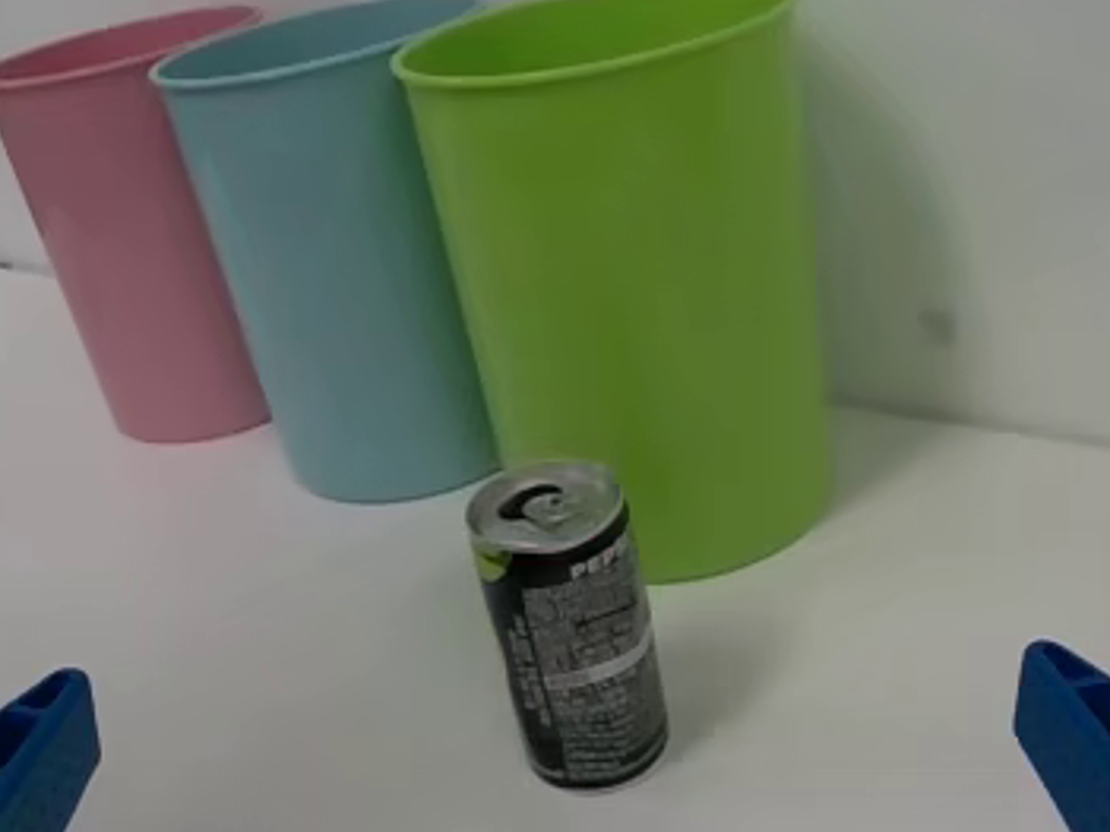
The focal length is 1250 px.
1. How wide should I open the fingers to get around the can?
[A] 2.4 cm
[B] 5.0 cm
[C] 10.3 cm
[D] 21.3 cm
B
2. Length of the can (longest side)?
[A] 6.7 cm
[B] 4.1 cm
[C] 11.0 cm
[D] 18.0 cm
C
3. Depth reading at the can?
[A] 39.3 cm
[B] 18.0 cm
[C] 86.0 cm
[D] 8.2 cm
A
